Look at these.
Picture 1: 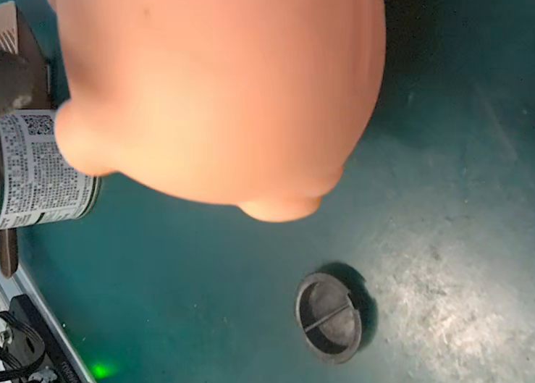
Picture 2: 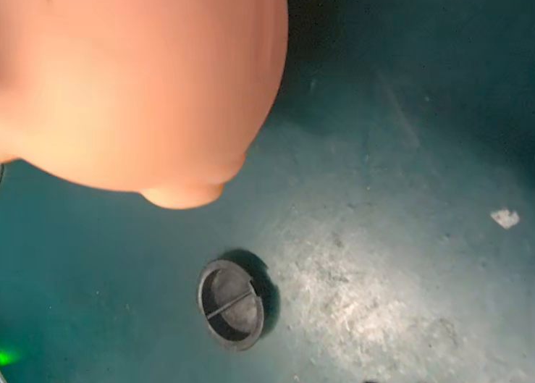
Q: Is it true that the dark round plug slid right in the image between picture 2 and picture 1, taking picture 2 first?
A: Yes.
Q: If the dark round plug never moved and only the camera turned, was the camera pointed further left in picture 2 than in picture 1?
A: No.
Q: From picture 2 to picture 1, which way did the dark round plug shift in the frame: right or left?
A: Right.
